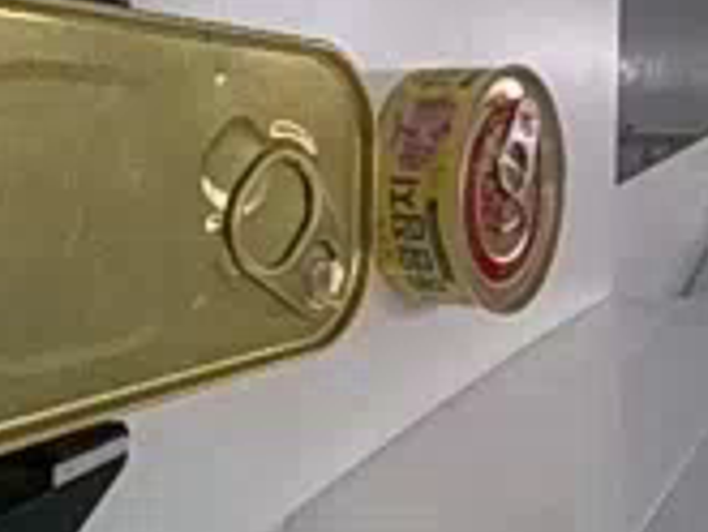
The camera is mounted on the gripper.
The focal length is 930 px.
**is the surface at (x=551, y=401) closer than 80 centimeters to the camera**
Yes.

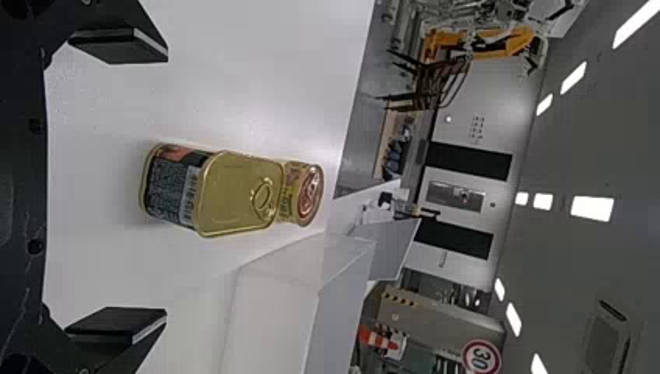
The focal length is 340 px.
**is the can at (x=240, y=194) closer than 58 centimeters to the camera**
Yes.

